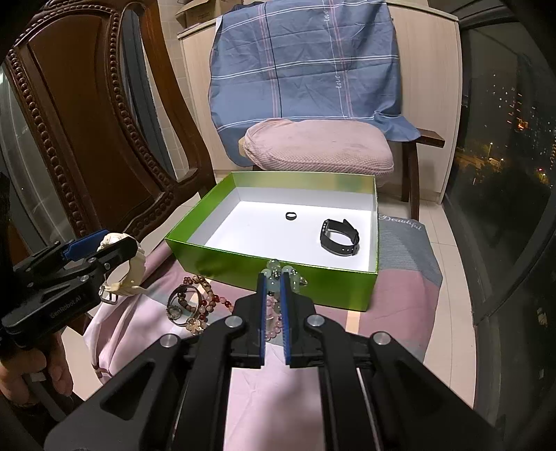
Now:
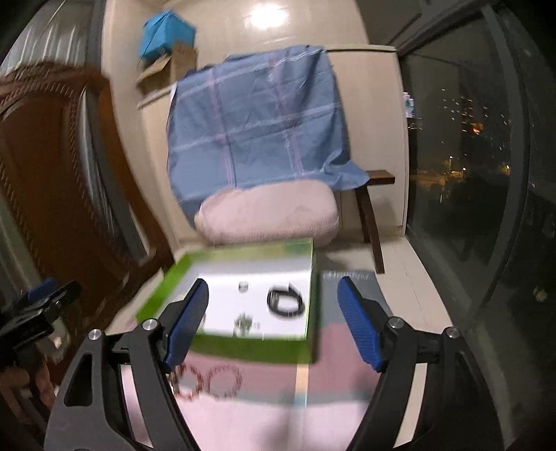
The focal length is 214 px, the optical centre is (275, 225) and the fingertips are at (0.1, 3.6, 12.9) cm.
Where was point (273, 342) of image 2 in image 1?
[339, 274]
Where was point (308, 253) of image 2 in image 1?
[369, 188]
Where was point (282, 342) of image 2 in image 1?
[351, 274]
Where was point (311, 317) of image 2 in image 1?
[379, 253]
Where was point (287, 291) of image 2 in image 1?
[342, 225]
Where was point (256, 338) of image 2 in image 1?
[318, 267]
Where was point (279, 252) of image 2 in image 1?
[336, 183]
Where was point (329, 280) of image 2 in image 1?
[385, 222]
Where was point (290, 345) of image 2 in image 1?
[350, 282]
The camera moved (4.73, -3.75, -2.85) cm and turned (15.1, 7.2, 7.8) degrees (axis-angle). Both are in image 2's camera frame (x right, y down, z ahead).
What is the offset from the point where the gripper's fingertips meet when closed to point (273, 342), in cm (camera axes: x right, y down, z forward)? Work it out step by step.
In image 1: (339, 274)
Lens distortion: large, but it has little effect on this depth
Without the rotation = (339, 274) rotated by (-15.1, -7.2, -7.8) degrees = (326, 327)
Parallax in x = 326 - 273 = 53 px
Pixels from centre = 326 - 275 = 51 px
Depth = (focal length * move right - pixels from centre * move ahead) / parallax = (214 * 4.73 - 51 * (-2.85)) / 53 = (1012.22 - (-145.35)) / 53 = 1157.57 / 53 = 21.8 cm
Right of the camera ~ -0.2 cm
Down from the camera ~ 13.4 cm
Offset = (right, down, depth) - fingertips = (-0.2, 13.4, 21.8) - (0.1, 3.6, 12.9) = (-0.3, 9.8, 8.9) cm
Is that point where the fingertips would close? no
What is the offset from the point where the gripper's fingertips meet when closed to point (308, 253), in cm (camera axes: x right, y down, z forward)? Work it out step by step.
In image 1: (369, 188)
Lens distortion: too large to triangulate
Depth by eye ~ 38.6 cm
Right of the camera ~ 6.2 cm
Down from the camera ~ 5.1 cm
Offset = (right, down, depth) - fingertips = (6.2, 5.1, 38.6) - (0.1, 3.6, 12.9) = (6.1, 1.5, 25.7) cm
Is that point where the fingertips would close? no
